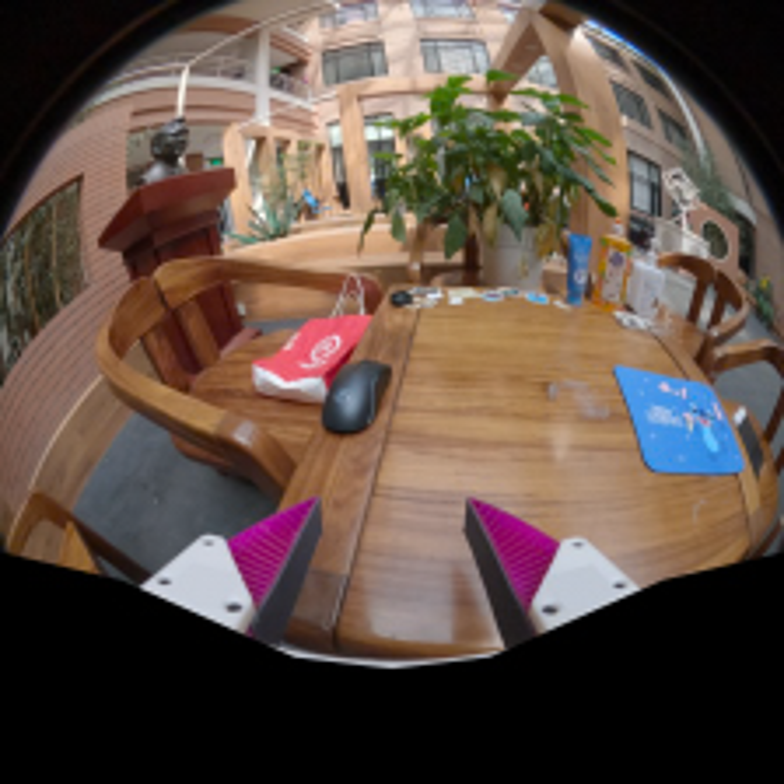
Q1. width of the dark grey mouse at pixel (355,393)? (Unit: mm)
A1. Around 60 mm.

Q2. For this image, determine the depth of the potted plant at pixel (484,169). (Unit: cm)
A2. Around 74.7 cm.

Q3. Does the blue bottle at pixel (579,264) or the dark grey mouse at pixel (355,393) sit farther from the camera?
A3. The blue bottle.

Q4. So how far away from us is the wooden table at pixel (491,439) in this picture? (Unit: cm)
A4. Around 30.8 cm.

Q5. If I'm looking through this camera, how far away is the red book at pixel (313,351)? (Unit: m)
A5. Around 0.745 m.

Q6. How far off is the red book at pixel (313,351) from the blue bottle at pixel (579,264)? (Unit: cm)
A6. Around 65.7 cm.

